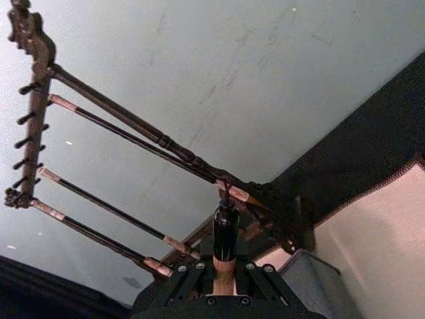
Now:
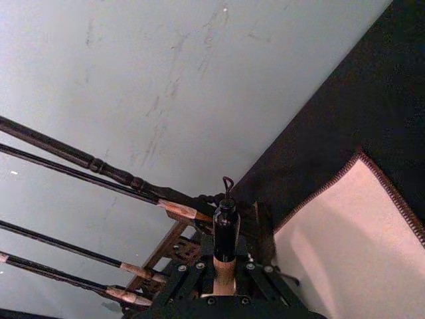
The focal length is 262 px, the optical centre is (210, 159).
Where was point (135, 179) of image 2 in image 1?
[196, 158]
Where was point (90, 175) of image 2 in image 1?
[158, 149]
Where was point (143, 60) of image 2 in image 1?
[207, 50]
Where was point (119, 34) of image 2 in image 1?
[189, 23]
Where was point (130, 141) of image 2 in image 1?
[180, 126]
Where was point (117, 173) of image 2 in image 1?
[182, 151]
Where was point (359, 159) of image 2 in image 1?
[417, 165]
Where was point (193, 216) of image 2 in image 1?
[245, 199]
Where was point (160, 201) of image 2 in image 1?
[217, 180]
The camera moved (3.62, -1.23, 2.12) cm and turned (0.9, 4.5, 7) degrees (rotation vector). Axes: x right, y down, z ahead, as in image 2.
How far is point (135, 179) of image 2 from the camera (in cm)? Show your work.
Same point in image 1: (196, 158)
Lens distortion: small
With the camera's turn undone = (196, 158) rotated by (-0.9, -4.5, -7) degrees = (176, 165)
Disparity in x = 176 − 135 = 41 px
Pixels from centre = 176 − 210 = -34 px
Depth = (focal length × move right − pixels from centre × move ahead) ÷ disparity = (262 × 3.62 − (-34) × 2.12) ÷ 41 = (948.44 − (-72.08)) ÷ 41 = 1020.52 ÷ 41 = 24.9 cm
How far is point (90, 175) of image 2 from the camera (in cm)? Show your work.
Same point in image 1: (158, 149)
Lens distortion: small
With the camera's turn undone = (158, 149) rotated by (-0.9, -4.5, -7) degrees = (136, 161)
Disparity in x = 136 − 90 = 46 px
Pixels from centre = 136 − 210 = -74 px
Depth = (focal length × move right − pixels from centre × move ahead) ÷ disparity = (262 × 3.62 − (-74) × 2.12) ÷ 46 = (948.44 − (-156.88)) ÷ 46 = 1105.32 ÷ 46 = 24.0 cm
